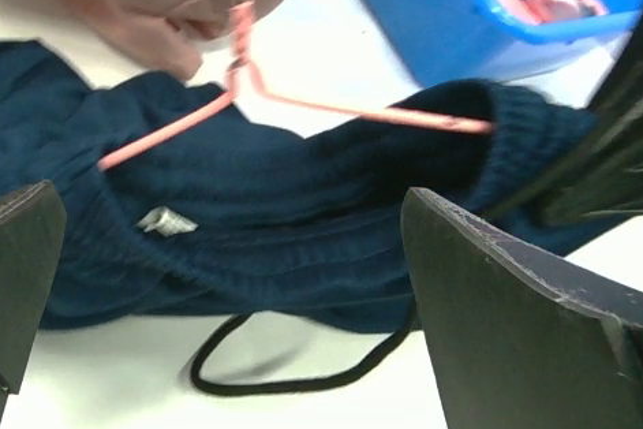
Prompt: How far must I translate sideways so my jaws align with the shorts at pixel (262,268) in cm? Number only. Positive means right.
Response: 1.0

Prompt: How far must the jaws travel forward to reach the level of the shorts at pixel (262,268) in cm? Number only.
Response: 2.7

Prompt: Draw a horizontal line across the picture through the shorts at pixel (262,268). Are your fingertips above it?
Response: yes

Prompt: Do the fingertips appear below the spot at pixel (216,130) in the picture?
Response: yes

